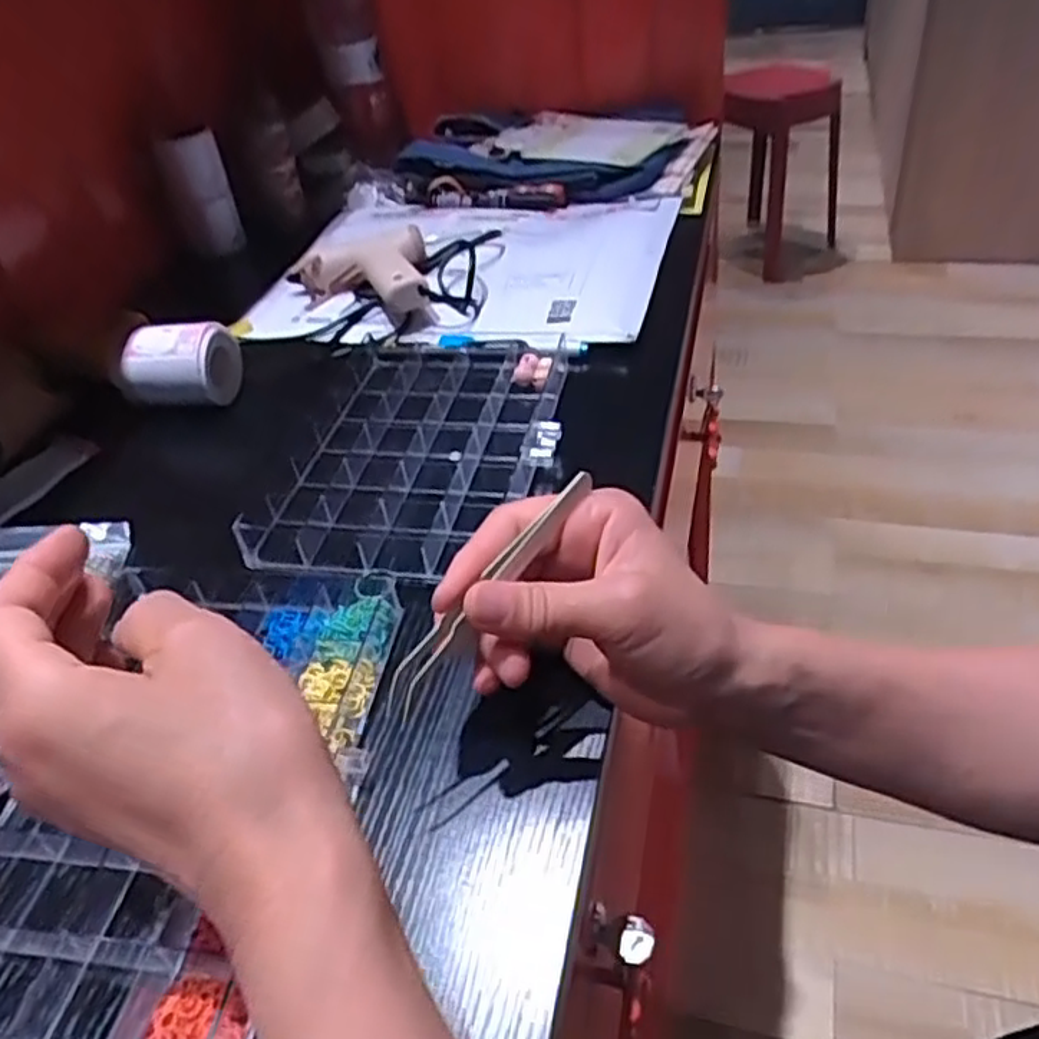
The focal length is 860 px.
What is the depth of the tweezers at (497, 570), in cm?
32.9
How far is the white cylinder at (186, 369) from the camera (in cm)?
57.5
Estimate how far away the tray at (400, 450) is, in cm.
51.3
